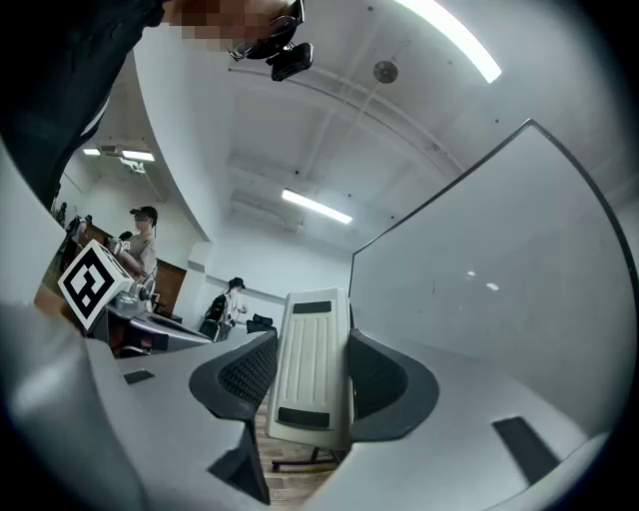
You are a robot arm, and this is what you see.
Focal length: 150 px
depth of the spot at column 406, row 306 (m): 0.55
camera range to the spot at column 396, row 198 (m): 2.69
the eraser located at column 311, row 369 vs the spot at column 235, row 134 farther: spot at column 235, row 134
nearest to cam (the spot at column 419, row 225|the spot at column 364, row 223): spot at column 419, row 225
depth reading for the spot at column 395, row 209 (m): 2.94
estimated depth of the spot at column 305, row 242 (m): 3.89
